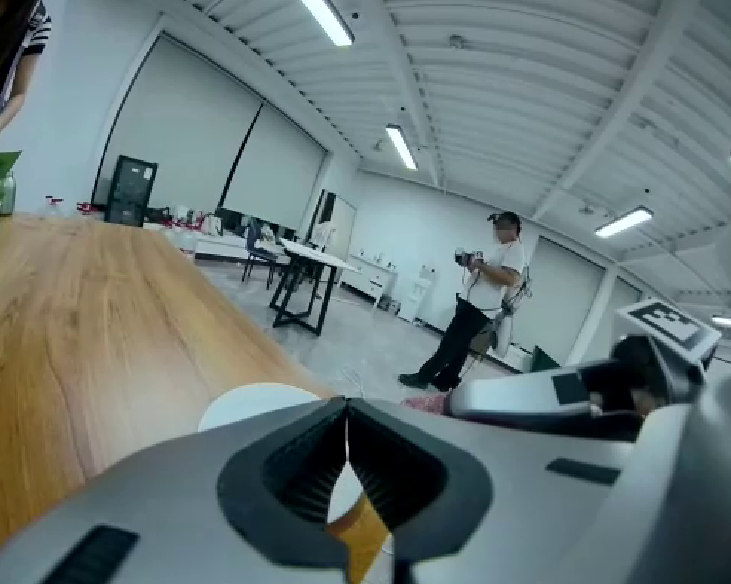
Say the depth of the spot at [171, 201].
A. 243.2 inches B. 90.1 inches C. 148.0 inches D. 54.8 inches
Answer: B
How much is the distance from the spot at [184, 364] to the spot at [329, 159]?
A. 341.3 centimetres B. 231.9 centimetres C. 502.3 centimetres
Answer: C
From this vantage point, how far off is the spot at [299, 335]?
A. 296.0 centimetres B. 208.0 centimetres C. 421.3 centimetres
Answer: B
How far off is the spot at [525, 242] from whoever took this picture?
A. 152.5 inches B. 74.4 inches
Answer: A
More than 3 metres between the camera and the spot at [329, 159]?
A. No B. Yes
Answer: B
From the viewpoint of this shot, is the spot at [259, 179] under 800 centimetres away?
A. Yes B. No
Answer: A
